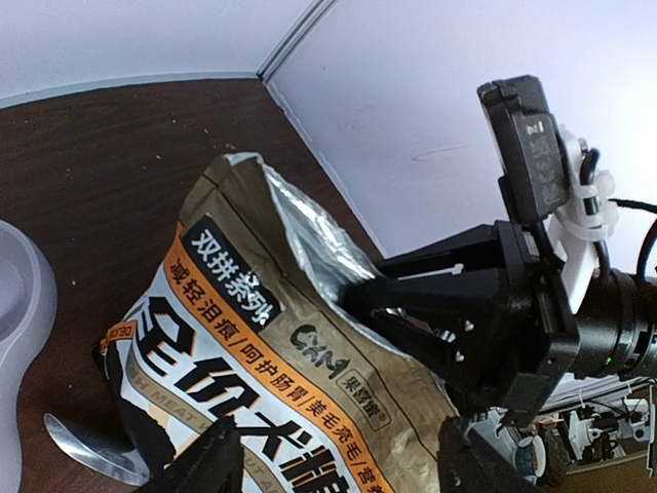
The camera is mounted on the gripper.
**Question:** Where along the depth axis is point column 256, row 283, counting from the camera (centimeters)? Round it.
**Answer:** Approx. 15 centimeters

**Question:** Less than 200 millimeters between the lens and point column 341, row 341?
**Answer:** Yes

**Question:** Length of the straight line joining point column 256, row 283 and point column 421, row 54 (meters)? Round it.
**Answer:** Approx. 0.60 meters

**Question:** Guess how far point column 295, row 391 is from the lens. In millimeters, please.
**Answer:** Approx. 165 millimeters

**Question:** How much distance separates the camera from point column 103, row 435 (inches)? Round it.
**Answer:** Approx. 10 inches

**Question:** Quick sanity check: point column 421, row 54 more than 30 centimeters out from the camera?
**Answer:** Yes

